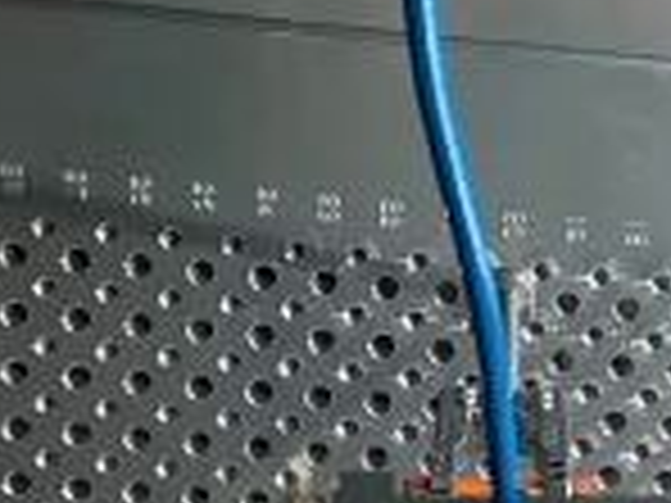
camera range to the point at (6, 328): 47 cm.
est. distance the point at (623, 364) to the point at (269, 115): 14 cm.
depth to the point at (251, 169): 45 cm.
true distance the point at (6, 328) to the point at (401, 97): 15 cm.
the point at (623, 364) camera range: 45 cm.
